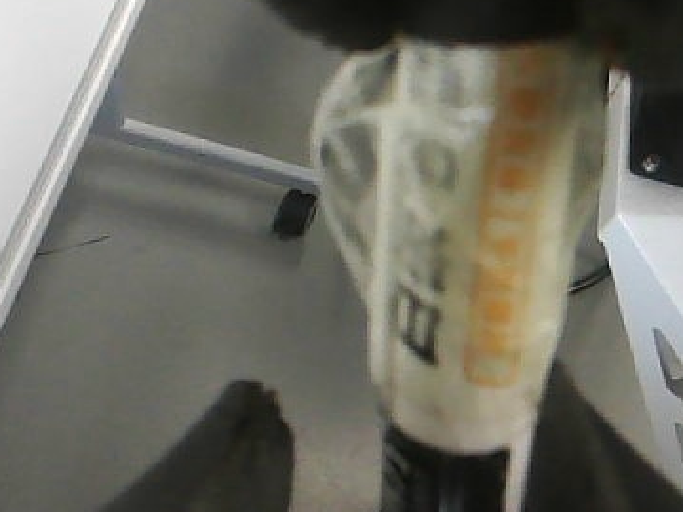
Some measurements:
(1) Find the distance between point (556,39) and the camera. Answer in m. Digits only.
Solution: 0.071
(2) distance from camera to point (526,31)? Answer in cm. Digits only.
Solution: 7.1
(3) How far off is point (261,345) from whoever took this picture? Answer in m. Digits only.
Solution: 1.206
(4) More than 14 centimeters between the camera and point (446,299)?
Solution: No
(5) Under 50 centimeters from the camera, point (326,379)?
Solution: No
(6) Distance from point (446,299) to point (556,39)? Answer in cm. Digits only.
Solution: 2.5
